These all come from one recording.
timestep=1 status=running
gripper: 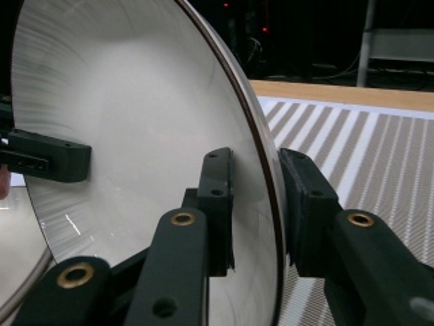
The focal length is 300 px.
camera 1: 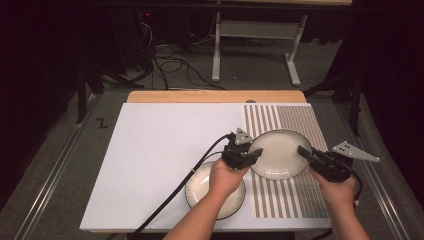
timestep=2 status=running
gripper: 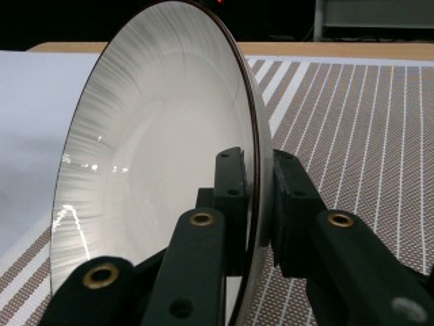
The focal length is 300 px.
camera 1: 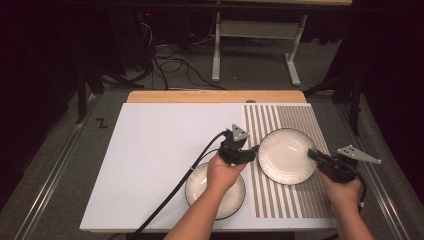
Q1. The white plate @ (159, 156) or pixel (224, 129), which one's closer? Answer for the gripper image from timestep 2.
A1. Pixel (224, 129).

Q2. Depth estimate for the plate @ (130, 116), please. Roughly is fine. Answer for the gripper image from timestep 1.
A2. Around 154 mm.

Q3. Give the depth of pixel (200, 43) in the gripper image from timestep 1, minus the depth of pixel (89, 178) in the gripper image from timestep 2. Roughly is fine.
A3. -86 mm.

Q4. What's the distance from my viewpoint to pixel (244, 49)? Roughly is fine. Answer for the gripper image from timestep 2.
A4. Around 441 mm.

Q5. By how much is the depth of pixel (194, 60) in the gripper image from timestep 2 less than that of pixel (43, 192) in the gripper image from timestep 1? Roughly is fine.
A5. 47 mm.

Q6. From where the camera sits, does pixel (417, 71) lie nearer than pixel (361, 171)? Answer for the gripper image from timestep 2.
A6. No.

